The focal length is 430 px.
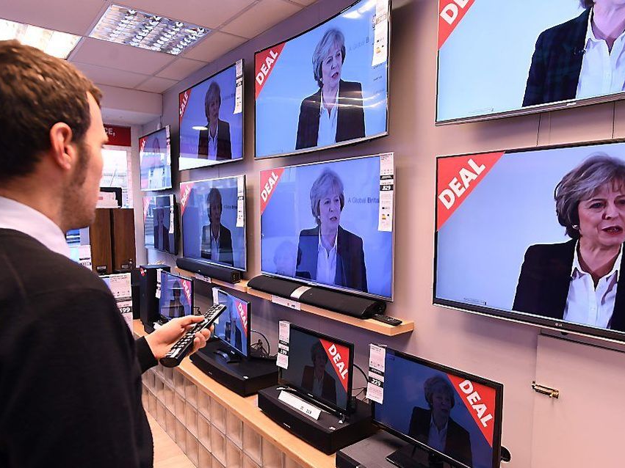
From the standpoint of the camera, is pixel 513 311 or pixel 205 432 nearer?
pixel 513 311

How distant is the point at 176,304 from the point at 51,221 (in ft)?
9.32

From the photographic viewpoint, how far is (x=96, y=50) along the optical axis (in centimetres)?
318

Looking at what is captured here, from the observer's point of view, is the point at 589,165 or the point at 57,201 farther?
the point at 589,165

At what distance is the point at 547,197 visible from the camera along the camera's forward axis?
4.33ft

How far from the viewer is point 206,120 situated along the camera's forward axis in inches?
130

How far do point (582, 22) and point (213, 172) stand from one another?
2.76 m

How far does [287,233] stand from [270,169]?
43 cm

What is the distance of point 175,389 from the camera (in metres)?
3.08

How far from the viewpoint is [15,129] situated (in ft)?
2.17

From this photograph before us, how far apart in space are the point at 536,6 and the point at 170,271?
347cm

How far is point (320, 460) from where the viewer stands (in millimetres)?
1686

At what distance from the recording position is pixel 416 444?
5.12 feet

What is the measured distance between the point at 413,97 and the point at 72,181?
4.89 ft

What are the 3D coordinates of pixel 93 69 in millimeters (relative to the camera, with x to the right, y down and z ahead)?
(-1793, -1357, 3598)

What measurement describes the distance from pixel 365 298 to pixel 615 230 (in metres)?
1.07

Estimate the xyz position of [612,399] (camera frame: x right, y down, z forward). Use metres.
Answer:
(0.92, 0.51, 1.26)

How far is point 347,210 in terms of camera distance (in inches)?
80.8

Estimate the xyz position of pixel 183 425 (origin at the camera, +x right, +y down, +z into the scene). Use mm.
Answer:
(-883, 1319, 2974)

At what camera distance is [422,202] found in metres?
1.83

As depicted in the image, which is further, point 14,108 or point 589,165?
point 589,165

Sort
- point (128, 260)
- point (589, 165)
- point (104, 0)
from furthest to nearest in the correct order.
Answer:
point (128, 260), point (104, 0), point (589, 165)

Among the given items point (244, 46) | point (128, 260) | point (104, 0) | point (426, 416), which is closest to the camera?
point (426, 416)
